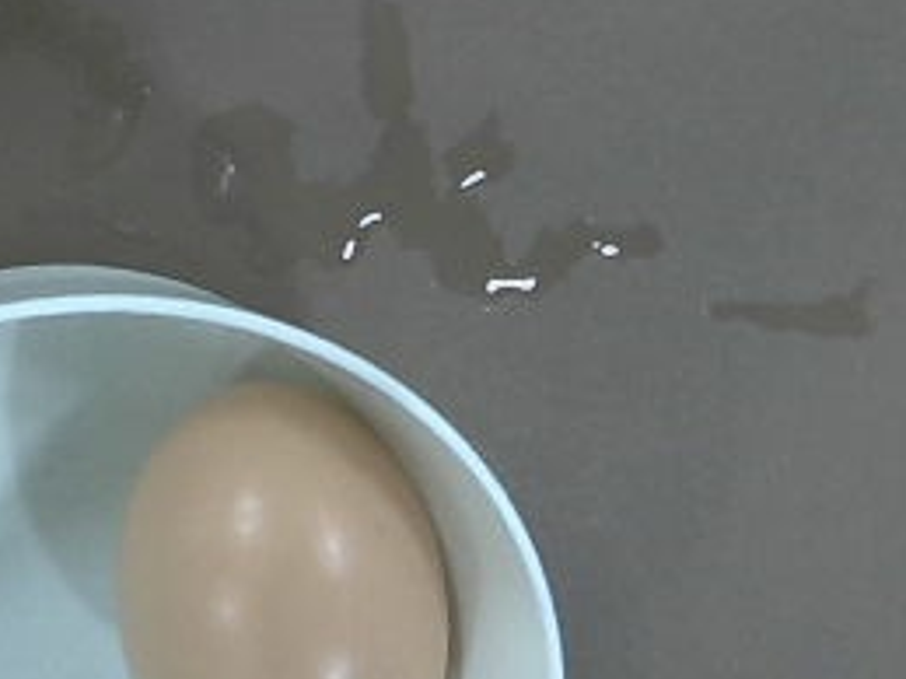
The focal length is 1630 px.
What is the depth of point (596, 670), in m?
0.261
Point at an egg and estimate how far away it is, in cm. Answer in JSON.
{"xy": [320, 677], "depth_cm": 20.8}
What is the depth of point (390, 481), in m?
0.216
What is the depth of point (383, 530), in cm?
21.2
